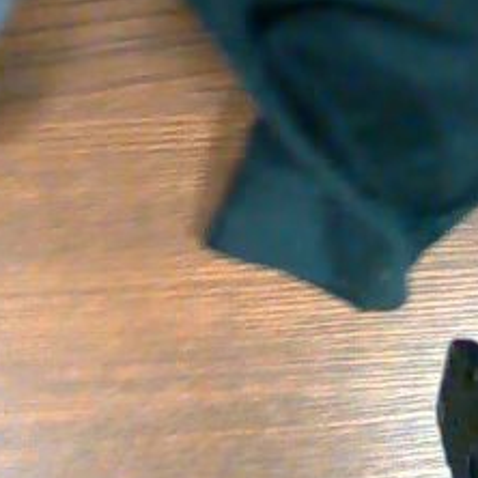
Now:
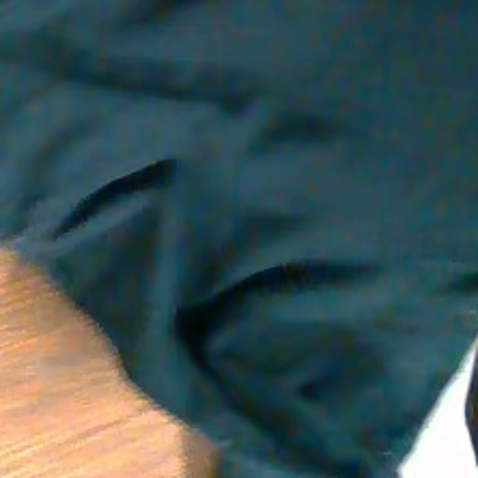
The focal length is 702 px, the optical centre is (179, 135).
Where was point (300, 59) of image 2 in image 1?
out of view
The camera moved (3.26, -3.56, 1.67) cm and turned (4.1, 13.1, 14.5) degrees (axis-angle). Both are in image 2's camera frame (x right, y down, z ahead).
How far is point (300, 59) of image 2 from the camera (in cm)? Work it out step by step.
In image 1: out of view, so can't triangulate
Depth: about 23.4 cm
